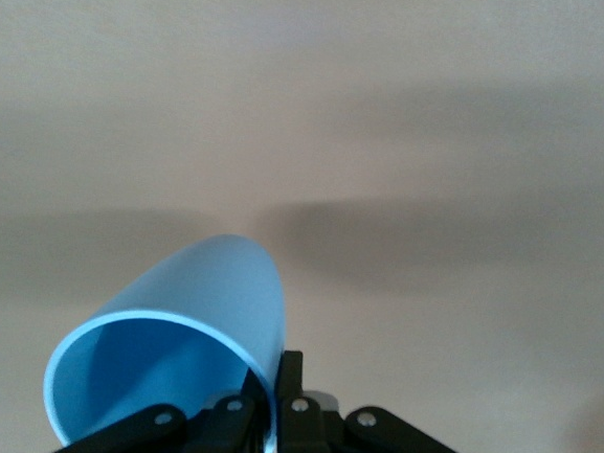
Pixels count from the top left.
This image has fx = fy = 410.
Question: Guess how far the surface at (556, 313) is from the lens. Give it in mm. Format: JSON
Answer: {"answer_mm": 339}

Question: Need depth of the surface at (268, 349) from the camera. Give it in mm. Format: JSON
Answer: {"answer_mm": 139}

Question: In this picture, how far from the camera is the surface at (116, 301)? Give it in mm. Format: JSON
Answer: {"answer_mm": 129}

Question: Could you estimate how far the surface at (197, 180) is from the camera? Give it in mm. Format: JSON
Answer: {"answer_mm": 289}

